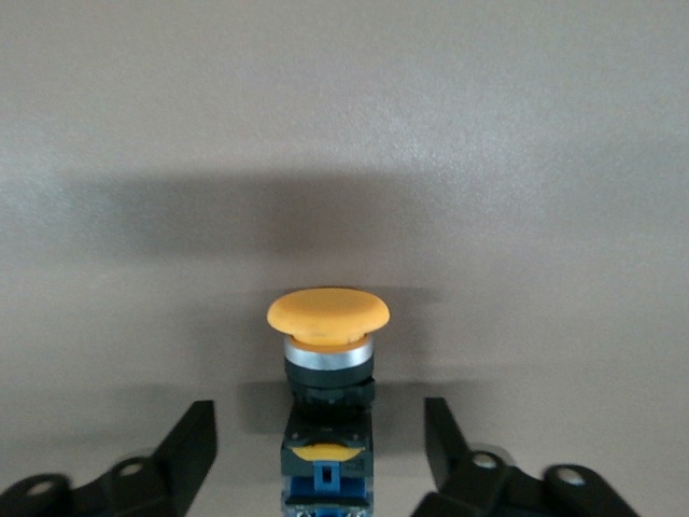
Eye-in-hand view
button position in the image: column 328, row 312
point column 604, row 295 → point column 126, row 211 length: 17.3 centimetres
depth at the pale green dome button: no pale green dome button in this image
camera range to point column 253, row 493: 16.4 centimetres
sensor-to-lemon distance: lemon not visible
